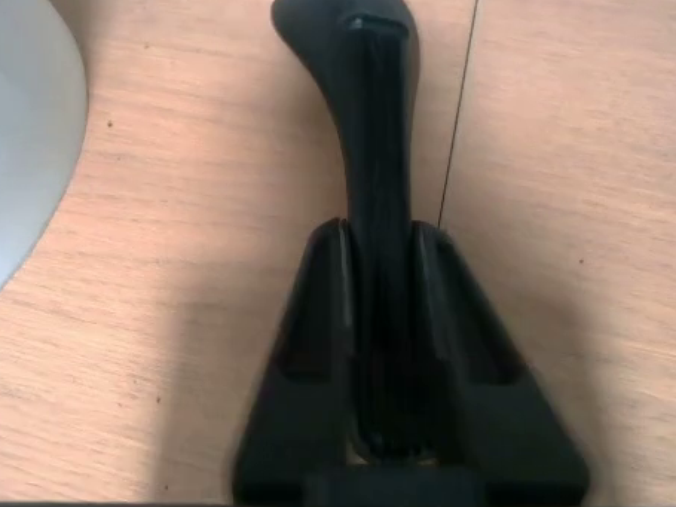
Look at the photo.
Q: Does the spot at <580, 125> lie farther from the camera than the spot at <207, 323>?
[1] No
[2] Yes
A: 2
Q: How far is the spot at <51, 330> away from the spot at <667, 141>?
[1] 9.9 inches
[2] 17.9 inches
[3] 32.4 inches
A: 1
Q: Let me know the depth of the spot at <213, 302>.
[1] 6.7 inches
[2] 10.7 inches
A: 1
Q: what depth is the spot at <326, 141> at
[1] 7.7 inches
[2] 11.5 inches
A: 1
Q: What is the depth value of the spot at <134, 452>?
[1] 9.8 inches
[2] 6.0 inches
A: 2
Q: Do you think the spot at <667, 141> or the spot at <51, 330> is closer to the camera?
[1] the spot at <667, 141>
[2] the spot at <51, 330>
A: 2
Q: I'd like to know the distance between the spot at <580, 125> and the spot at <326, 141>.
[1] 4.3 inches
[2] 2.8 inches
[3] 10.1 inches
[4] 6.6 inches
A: 1
